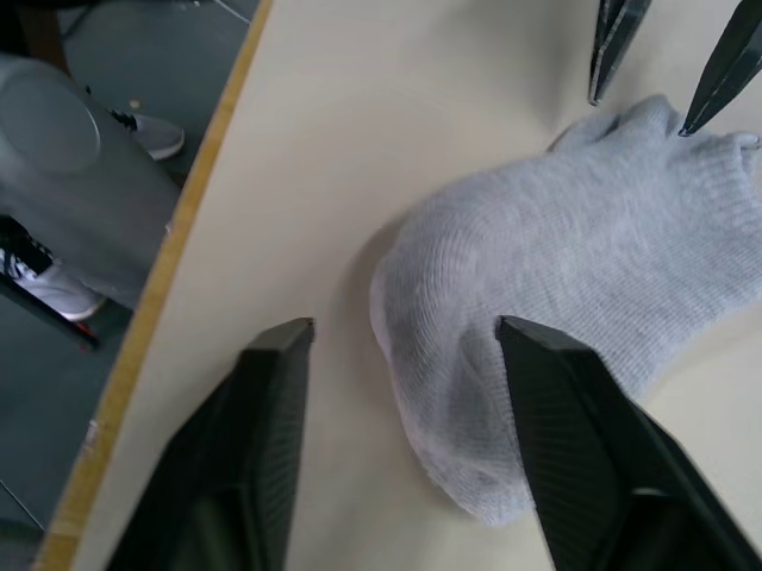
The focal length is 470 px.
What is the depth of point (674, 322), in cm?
13.4
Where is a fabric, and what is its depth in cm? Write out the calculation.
Position in the image: (617, 238)
Endpoints: (472, 176), (656, 374)
Size in the image = sqrt((656 - 472)^2 + (374 - 176)^2) = 270 px
True size ≈ 7.7 cm
Distance = focal length * true size / size in the image = 470 * 7.7 / 270 = 13.4 cm
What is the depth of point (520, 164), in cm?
15.3
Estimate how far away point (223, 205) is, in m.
0.138
